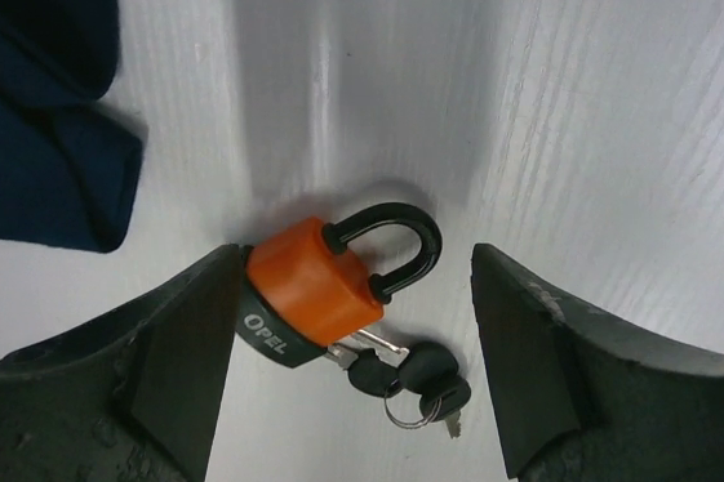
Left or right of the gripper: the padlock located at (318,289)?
left
